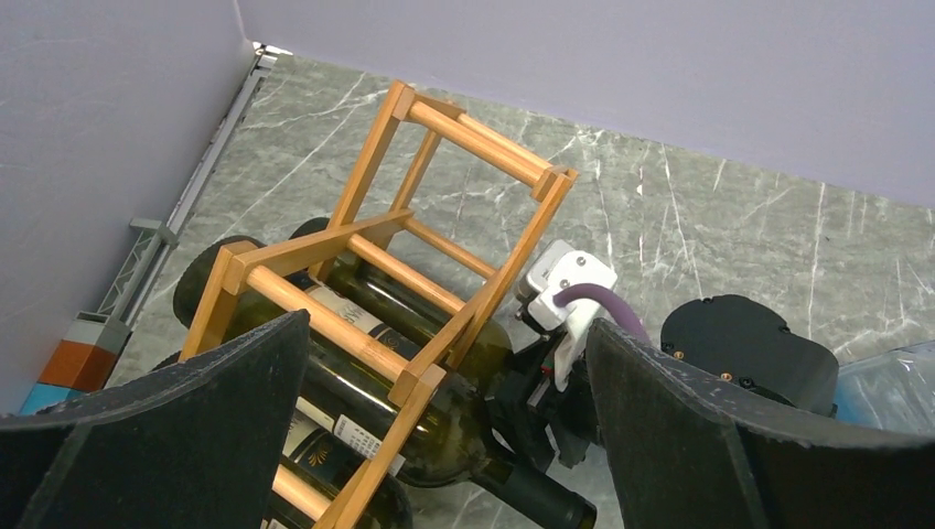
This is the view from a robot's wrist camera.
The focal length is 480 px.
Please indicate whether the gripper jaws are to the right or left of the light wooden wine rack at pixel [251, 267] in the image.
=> right
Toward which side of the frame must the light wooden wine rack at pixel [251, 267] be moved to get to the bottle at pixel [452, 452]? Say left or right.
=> right
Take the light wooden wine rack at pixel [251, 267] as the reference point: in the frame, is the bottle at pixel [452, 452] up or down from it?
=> down
